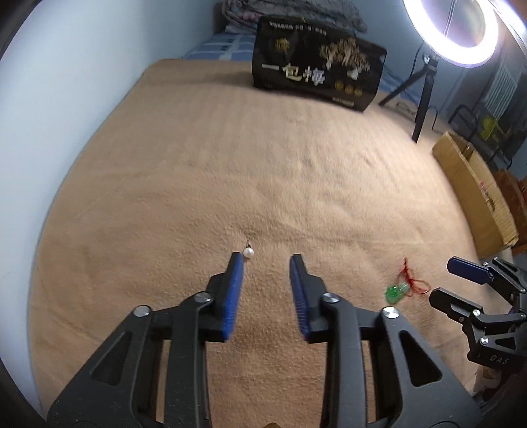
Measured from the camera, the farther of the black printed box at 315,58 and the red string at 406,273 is the black printed box.
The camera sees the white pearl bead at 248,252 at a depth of 16 cm.
